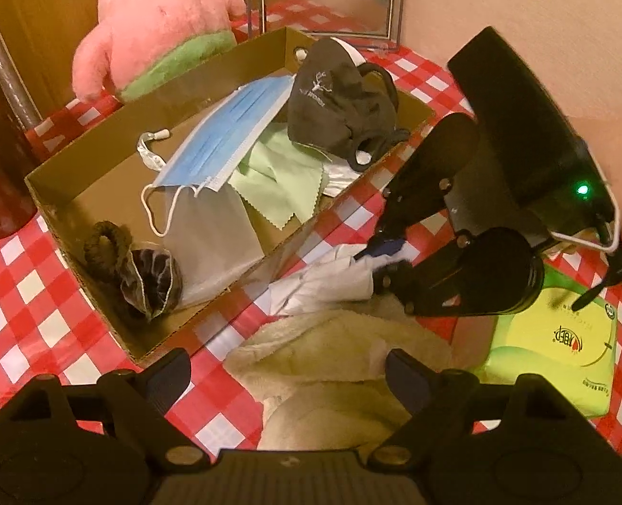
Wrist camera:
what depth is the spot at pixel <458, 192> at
7.8 inches

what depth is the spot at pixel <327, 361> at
7.6 inches

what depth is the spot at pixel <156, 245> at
11.4 inches

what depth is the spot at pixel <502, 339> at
7.9 inches

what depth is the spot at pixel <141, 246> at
11.3 inches

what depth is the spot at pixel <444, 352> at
7.5 inches

